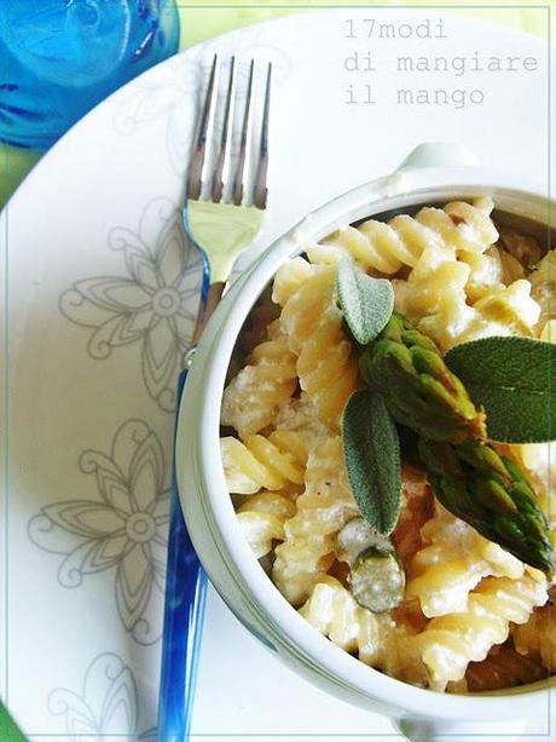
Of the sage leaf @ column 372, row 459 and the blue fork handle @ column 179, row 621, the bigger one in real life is the blue fork handle.
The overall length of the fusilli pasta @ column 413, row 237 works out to 4.4 cm.
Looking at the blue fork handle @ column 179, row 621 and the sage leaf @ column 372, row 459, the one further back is the blue fork handle.
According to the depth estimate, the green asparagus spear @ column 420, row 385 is 34.5 cm from the camera.
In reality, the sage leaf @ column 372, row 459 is 1.2 cm wide.
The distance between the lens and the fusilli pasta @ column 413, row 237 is 37.6 cm.
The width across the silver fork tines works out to 2.1 cm.
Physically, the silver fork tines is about 4.1 cm in length.
